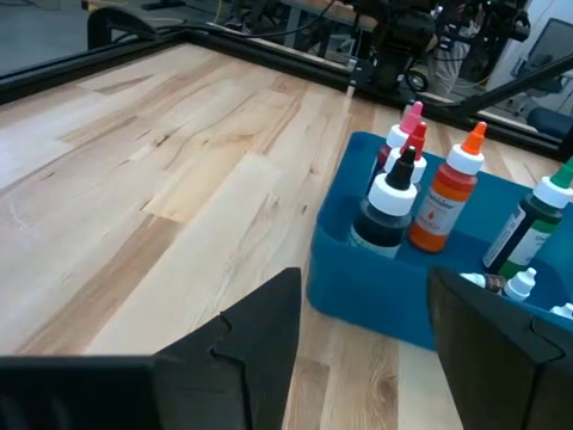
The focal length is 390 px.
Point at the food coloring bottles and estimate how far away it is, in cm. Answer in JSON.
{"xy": [442, 204], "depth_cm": 32.9}
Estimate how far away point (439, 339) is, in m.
0.095
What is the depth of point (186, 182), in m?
0.351
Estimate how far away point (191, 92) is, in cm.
51.9
